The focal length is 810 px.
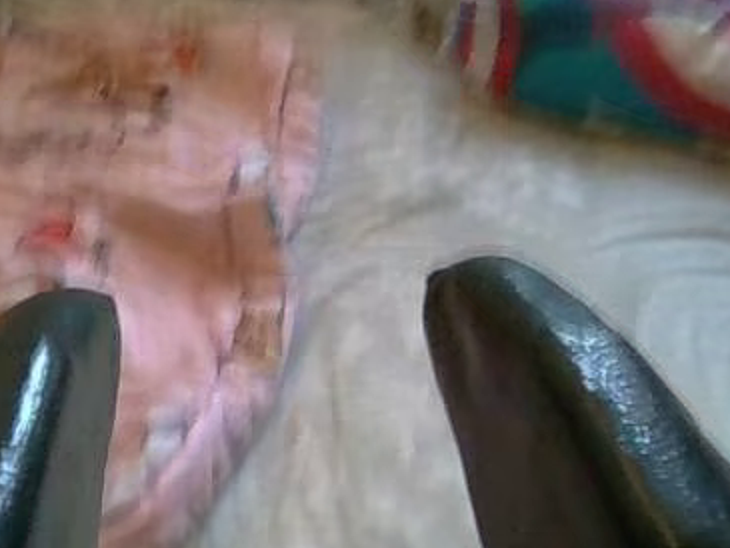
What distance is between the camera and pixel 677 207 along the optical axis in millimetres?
884

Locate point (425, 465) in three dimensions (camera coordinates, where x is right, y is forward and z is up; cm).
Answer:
(3.9, 54.9, -13.0)

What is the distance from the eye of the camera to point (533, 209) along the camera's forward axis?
2.817 feet

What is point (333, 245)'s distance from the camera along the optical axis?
2.524 feet

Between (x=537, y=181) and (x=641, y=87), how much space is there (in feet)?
0.547

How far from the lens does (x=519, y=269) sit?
9.1 cm

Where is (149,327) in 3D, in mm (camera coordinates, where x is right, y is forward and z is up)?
(-168, 612, -41)

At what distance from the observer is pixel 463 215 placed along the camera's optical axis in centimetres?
83.9

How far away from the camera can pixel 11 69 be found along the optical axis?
100.7cm

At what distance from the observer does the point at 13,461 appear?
0.197ft

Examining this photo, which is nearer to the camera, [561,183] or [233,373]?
[233,373]

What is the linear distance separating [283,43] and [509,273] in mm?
941

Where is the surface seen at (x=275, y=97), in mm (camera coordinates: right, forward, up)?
(-105, 934, 202)

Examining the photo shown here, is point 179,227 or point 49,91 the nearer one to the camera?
point 179,227

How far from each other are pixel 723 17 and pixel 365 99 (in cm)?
40.7

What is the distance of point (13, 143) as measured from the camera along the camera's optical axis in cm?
82.6

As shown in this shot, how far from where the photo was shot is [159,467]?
0.451m

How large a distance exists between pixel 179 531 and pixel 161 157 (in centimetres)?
48.4

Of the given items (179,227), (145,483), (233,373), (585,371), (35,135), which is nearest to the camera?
(585,371)

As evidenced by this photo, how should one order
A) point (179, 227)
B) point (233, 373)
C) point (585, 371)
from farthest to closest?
1. point (179, 227)
2. point (233, 373)
3. point (585, 371)

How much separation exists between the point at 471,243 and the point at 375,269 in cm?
11.1

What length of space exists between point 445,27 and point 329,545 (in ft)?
2.706

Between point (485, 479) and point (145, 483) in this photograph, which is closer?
point (485, 479)
